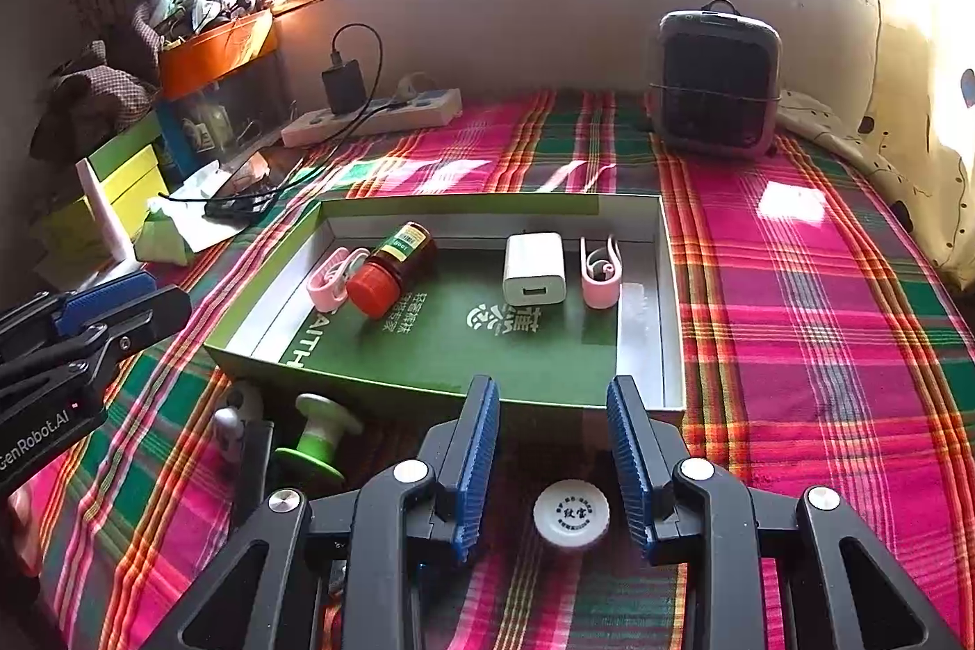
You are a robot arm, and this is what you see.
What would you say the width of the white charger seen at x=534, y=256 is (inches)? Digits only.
1.2
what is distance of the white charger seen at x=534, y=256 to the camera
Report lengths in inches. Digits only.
9.1
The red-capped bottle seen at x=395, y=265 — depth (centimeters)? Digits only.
22.7
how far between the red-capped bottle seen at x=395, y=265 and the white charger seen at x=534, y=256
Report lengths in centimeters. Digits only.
7.8
